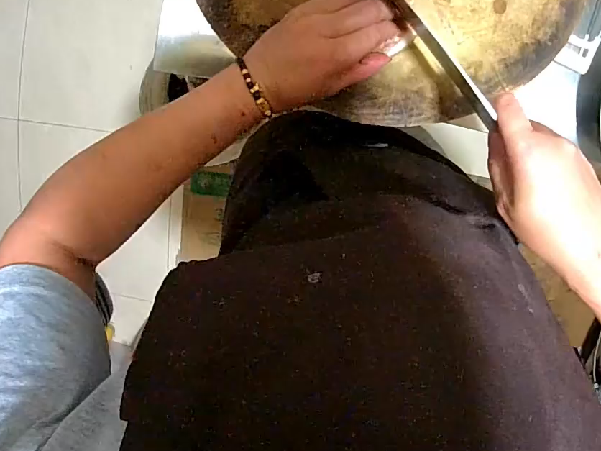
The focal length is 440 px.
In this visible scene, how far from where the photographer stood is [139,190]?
0.319m

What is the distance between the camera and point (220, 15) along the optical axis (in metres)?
0.355

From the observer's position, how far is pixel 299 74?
32.3 cm

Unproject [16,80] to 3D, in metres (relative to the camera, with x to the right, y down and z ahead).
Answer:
(-0.930, -0.441, 1.146)

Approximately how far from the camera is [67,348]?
226mm

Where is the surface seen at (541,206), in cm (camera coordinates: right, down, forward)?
(14.3, -1.1, 23.6)

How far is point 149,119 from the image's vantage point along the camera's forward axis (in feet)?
1.025

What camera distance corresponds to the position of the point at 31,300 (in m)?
0.232

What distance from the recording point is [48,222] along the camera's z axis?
10.96 inches

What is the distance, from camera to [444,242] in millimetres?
247

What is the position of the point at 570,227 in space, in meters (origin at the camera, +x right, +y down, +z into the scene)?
(0.162, 0.003, 0.230)

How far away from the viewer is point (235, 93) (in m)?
0.330
